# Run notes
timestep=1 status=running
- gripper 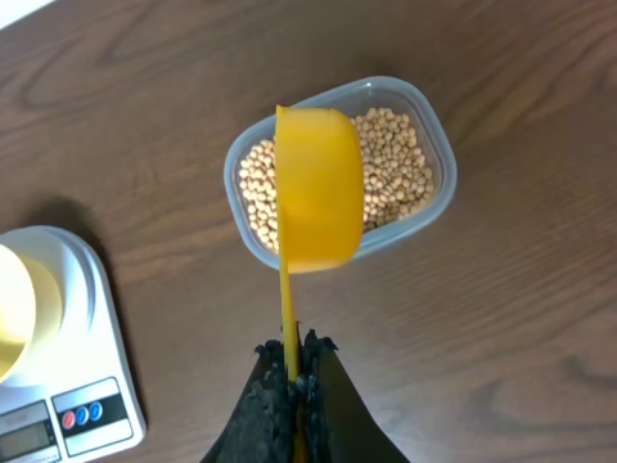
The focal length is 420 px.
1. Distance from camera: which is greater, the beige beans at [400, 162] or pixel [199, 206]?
pixel [199, 206]
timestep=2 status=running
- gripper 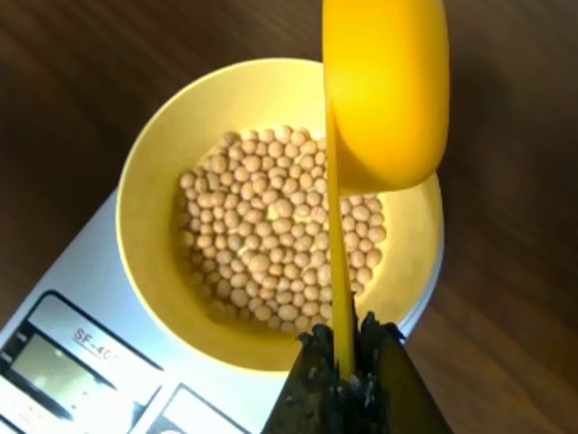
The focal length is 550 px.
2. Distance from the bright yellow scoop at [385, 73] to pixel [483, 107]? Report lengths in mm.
217 mm
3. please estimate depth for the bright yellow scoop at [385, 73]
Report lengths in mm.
110 mm
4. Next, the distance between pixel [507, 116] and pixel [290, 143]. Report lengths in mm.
141 mm
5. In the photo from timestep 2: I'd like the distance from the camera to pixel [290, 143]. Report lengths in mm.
241 mm
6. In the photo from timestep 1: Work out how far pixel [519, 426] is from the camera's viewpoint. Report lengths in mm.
320 mm
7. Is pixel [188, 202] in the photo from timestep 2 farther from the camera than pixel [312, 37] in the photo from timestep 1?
no
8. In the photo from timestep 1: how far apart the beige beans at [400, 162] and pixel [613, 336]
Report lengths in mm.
203 mm
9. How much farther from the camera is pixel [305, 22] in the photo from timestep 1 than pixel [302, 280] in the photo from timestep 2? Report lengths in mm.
171 mm
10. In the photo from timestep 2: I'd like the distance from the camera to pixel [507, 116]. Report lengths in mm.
303 mm
